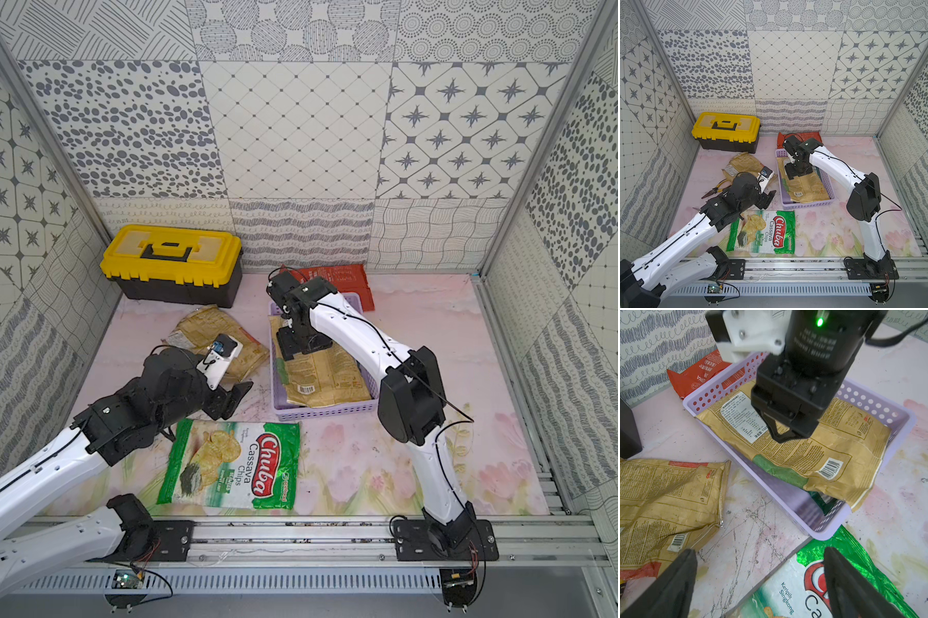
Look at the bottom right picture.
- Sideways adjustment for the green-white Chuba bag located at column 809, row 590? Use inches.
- 2.9 in to the right.
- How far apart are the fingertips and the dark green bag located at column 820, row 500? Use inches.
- About 9.5 in.
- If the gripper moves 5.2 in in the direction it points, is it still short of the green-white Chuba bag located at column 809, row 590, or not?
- No.
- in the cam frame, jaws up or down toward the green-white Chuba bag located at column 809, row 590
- Down.
